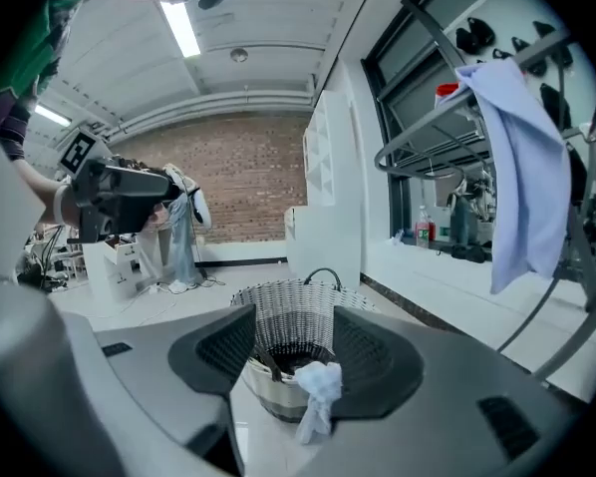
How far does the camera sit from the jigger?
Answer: Not found.
From this vantage point, how far off is the spot at x=282, y=219?
Answer: 7.6 feet.
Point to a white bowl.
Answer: No white bowl in view.
The spot at x=250, y=251 is how far from the camera?
Answer: 7.4 feet.
